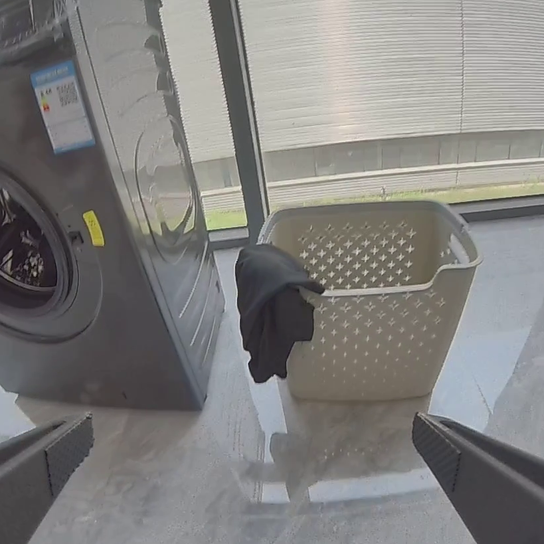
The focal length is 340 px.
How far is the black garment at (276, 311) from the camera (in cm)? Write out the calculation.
Physical size: about 11.3 cm
Endpoints: (240, 315), (312, 309)
Size in the image = sqrt((312 - 240)^2 + (315 - 309)^2) = 72 px
Depth = focal length * physical size / size in the image = 340 * 11.3 / 72 = 53.4 cm
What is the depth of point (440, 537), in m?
0.405
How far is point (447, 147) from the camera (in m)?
1.139
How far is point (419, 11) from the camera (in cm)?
90.7
